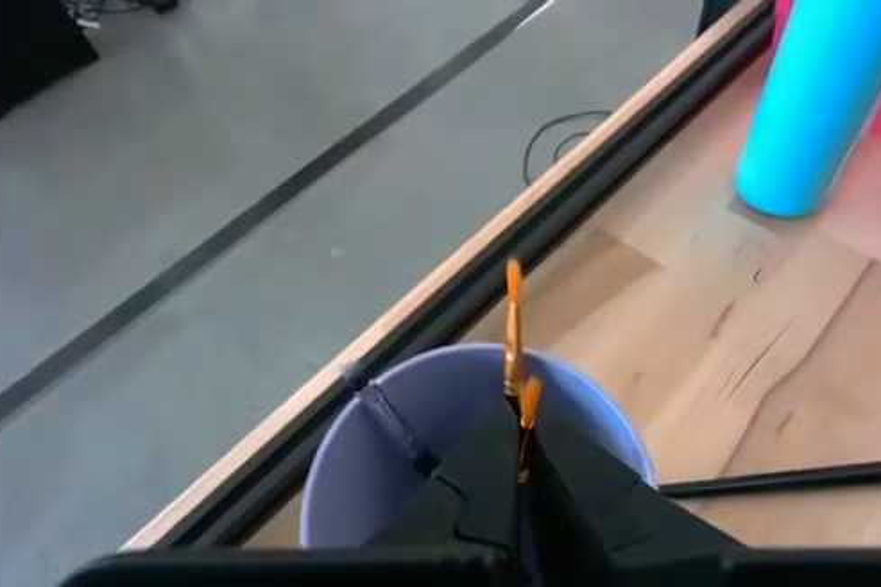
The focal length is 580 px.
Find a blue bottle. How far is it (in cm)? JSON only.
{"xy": [847, 38], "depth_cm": 22.5}
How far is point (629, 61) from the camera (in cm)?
168.1
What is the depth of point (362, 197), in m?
1.553
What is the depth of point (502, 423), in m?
0.096
